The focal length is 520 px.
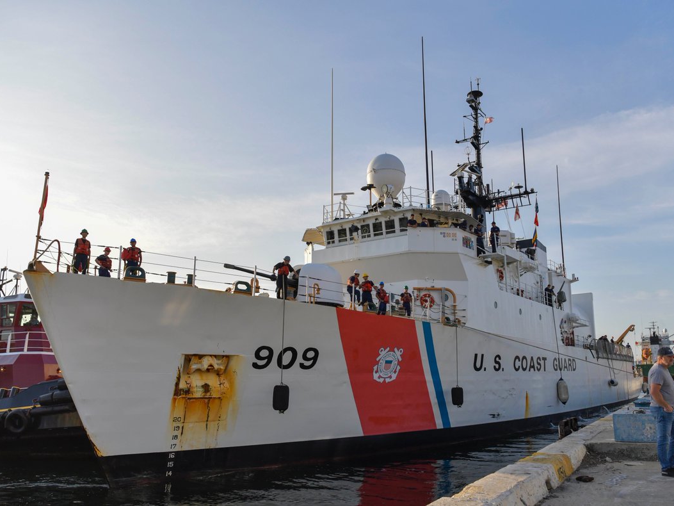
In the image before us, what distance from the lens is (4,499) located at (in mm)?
8093

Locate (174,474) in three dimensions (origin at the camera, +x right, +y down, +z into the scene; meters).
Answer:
(-2.51, 3.43, 8.05)

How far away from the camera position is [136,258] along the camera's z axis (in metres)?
8.44

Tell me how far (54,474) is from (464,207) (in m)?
13.1

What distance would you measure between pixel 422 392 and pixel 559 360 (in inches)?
369

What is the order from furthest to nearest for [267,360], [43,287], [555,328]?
[555,328]
[267,360]
[43,287]

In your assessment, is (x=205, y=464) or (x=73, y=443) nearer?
(x=205, y=464)

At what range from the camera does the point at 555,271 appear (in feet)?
75.2

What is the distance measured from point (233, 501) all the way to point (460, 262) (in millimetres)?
8933

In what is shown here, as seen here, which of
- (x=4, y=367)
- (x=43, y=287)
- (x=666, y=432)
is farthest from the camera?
(x=4, y=367)

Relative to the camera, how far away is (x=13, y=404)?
39.1 ft

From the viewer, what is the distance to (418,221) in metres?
15.3

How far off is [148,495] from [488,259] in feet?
36.1

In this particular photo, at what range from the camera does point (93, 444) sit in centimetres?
764

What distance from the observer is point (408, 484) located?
28.5ft

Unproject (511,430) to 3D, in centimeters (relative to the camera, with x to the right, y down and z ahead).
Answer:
(491, 499, 1463)

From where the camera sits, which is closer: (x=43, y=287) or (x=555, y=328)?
(x=43, y=287)

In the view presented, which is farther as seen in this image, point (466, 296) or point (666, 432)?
point (466, 296)

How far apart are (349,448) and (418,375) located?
238cm

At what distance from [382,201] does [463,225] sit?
104 inches

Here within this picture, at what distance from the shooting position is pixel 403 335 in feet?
37.1

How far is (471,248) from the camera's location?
48.8ft

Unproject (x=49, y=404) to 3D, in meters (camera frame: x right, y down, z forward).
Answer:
(-6.26, 3.30, 11.38)
